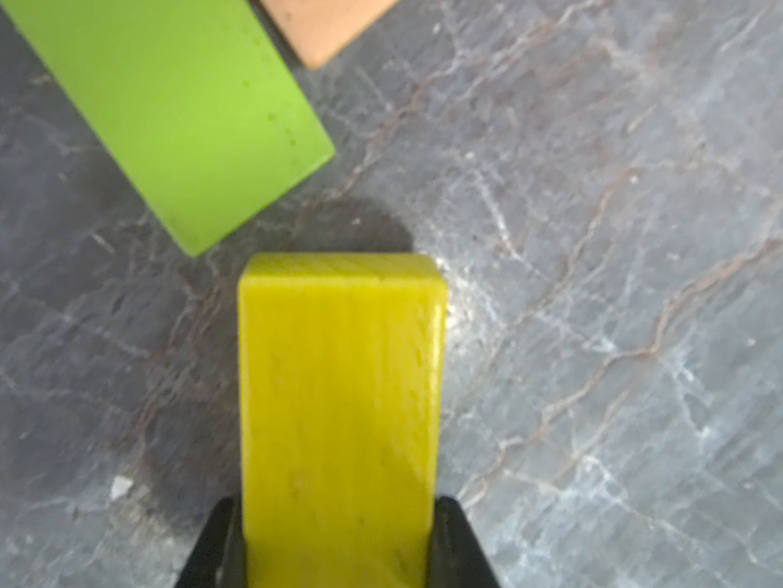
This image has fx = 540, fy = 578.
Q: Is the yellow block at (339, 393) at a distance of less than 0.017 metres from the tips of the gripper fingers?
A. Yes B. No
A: B.
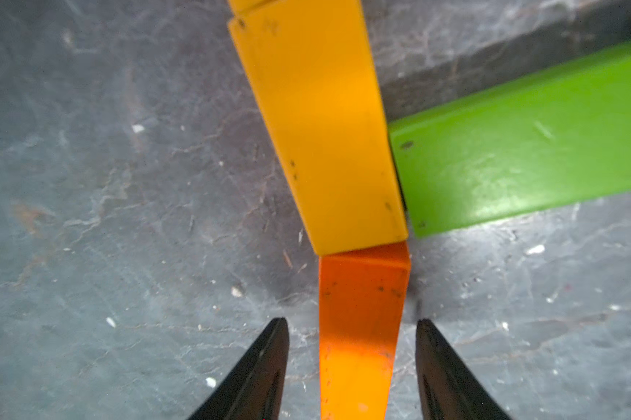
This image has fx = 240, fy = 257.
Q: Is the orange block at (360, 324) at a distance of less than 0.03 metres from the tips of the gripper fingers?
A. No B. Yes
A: B.
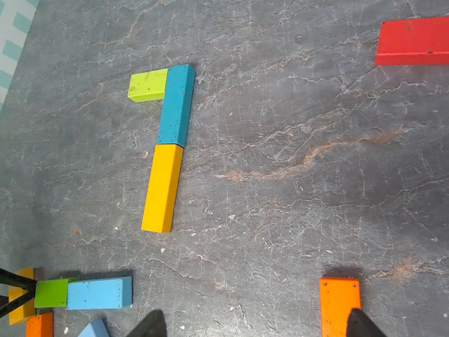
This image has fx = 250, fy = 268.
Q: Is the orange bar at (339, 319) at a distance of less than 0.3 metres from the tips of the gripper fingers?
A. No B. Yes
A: B.
